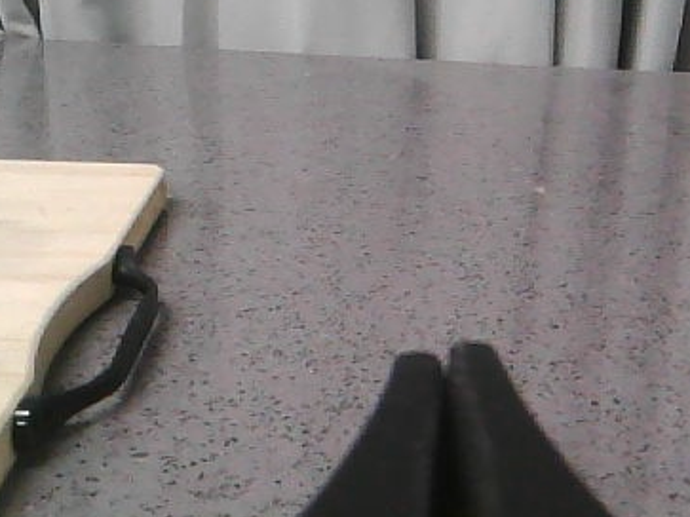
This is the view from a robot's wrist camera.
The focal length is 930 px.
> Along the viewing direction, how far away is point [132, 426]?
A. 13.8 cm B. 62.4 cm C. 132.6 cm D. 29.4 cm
D.
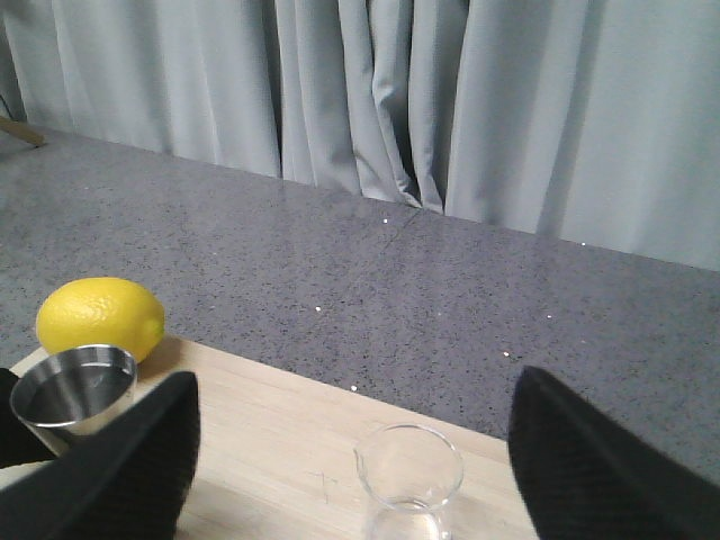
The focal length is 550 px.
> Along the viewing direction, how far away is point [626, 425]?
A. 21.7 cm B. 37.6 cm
B.
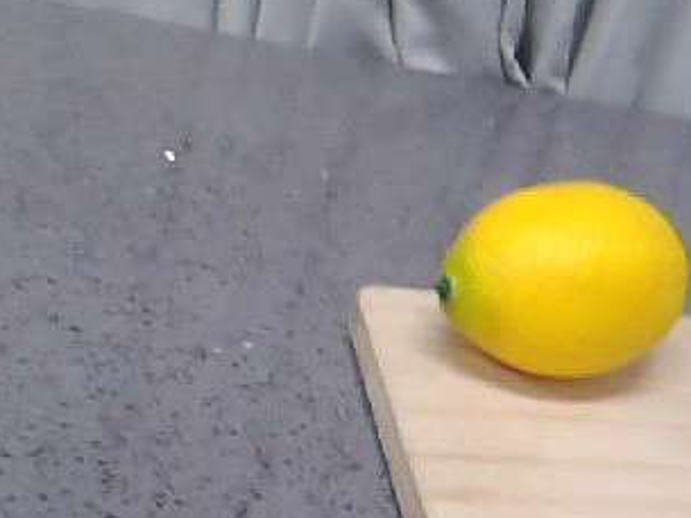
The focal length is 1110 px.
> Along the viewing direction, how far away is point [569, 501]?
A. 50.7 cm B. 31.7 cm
B.
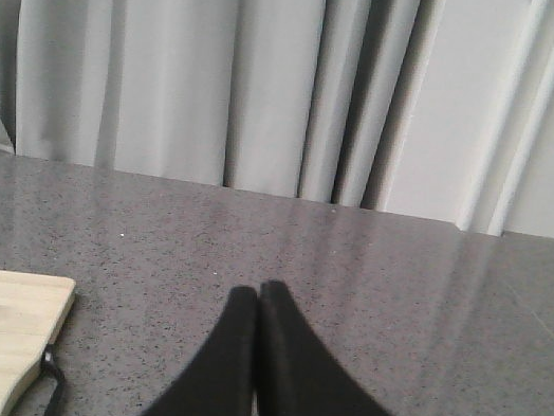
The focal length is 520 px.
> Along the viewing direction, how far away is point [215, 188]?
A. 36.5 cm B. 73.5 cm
B.
